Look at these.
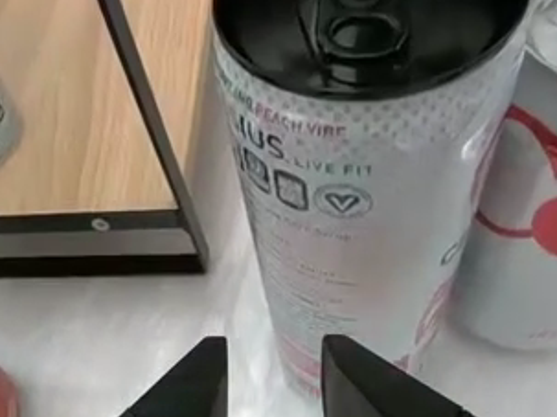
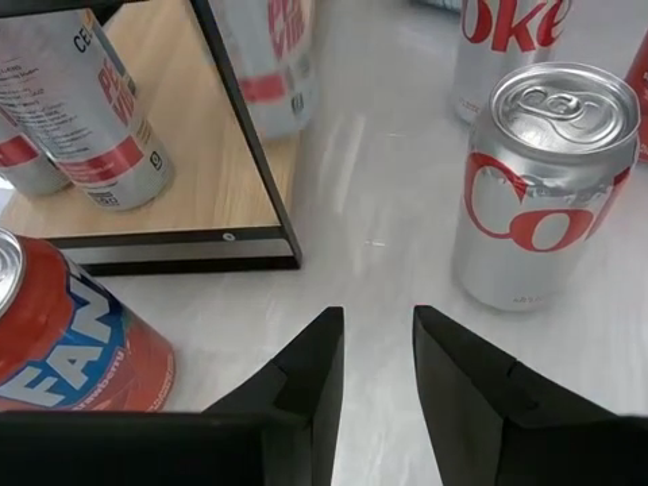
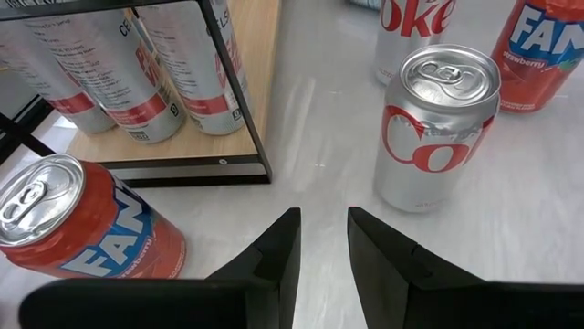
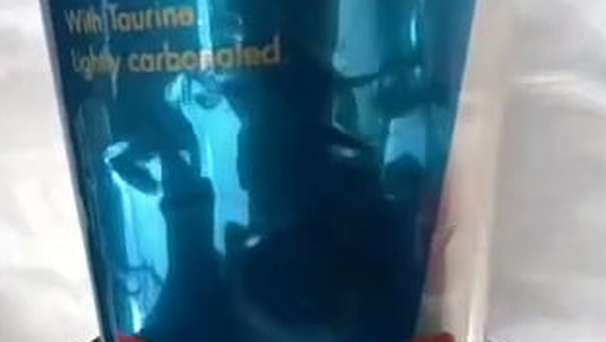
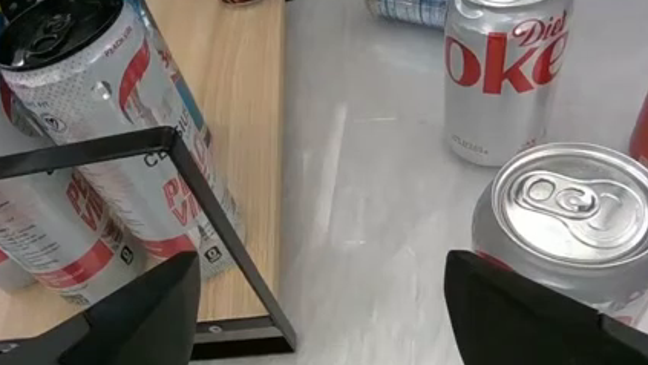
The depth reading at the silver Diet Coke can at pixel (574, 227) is 174 mm.
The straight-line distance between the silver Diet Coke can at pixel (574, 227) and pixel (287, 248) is 197 mm.
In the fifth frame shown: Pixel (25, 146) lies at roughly 197 mm from the camera.
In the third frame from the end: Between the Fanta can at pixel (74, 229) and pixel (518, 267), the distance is 290 mm.
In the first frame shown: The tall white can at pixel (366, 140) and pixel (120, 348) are 176 mm apart.
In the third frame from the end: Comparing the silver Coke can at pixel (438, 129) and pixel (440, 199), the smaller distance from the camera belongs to the silver Coke can at pixel (438, 129).
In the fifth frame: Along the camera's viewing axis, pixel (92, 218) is 243 mm out.
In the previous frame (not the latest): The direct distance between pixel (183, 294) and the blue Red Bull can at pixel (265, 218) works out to 12 mm.
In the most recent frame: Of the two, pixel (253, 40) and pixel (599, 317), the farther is pixel (253, 40).
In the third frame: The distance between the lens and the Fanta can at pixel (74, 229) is 149 mm.
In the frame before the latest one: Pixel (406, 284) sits 65 mm from the camera.
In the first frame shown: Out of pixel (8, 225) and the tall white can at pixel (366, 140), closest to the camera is the tall white can at pixel (366, 140).
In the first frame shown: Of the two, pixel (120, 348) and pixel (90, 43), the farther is pixel (90, 43).
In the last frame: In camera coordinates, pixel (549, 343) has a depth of 74 mm.
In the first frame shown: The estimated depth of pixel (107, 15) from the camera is 150 mm.
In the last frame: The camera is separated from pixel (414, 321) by 289 mm.
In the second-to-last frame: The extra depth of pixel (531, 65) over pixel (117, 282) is 38 mm.
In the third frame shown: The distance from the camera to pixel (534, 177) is 254 mm.
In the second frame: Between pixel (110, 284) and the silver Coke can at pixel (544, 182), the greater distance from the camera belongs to pixel (110, 284).
